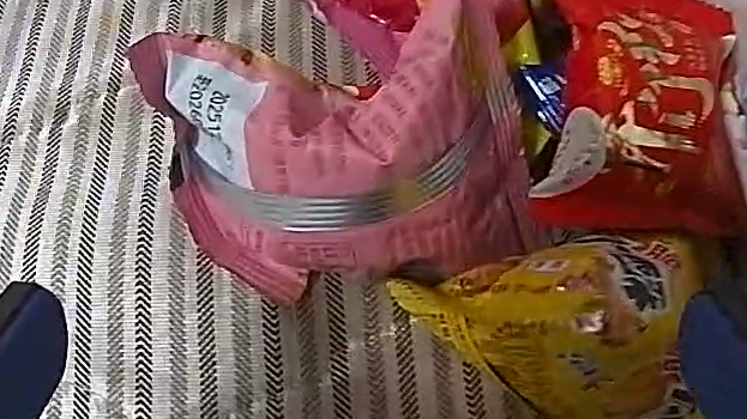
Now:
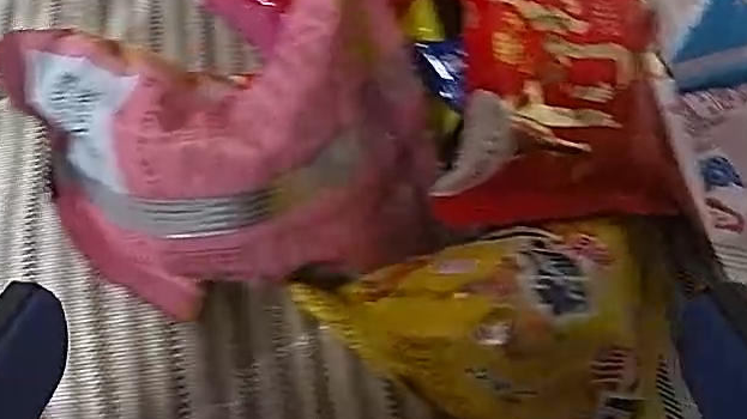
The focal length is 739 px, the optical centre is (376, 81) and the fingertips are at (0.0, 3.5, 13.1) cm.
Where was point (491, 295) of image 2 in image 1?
[586, 289]
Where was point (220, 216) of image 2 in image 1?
[336, 213]
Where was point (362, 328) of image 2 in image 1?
[456, 321]
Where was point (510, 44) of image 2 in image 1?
[611, 69]
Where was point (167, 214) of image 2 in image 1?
[286, 209]
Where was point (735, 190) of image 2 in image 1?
out of view
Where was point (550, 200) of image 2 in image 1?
[634, 212]
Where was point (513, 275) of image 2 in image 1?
[606, 273]
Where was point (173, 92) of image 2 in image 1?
[299, 99]
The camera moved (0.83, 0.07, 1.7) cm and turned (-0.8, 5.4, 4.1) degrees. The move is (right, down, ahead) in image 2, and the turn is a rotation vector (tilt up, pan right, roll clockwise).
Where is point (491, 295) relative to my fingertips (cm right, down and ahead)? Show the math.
Match in image 1: (586, 289)
Lens distortion: too large to triangulate
Depth ≈ 12.2 cm
Right of the camera ≈ 2.0 cm
Down from the camera ≈ 3.7 cm
Offset = (right, down, depth) - fingertips = (2.0, 3.7, 12.2) - (0.0, 3.5, 13.1) = (2.0, 0.2, -0.9) cm
Between the fingers? yes
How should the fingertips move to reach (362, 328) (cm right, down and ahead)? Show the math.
Match in image 1: (456, 321)
Lens distortion: too large to triangulate
Depth ≈ 14.1 cm
Right of the camera ≈ -0.3 cm
Down from the camera ≈ 4.9 cm
Offset = (right, down, depth) - fingertips = (-0.3, 4.9, 14.1) - (0.0, 3.5, 13.1) = (-0.3, 1.4, 1.0) cm
Between the fingers? maybe
